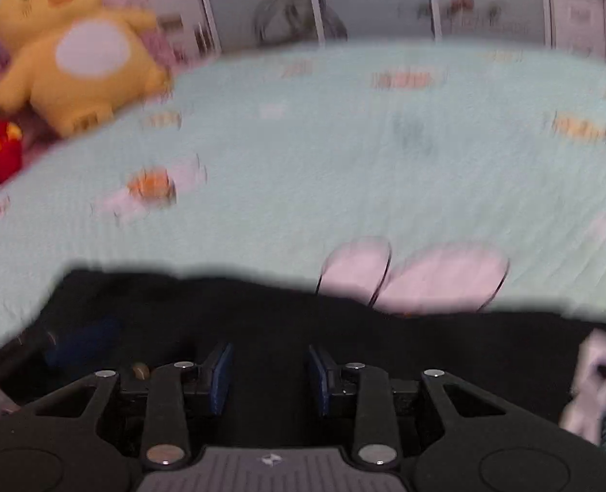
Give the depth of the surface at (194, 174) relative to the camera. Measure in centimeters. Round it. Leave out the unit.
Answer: 39
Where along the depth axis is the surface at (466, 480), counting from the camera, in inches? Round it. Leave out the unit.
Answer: 2
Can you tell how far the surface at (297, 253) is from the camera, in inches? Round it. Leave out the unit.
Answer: 10
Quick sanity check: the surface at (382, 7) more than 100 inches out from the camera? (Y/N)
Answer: N.
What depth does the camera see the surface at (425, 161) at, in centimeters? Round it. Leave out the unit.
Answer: 33
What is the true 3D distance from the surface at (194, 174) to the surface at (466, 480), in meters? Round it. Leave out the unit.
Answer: 0.39
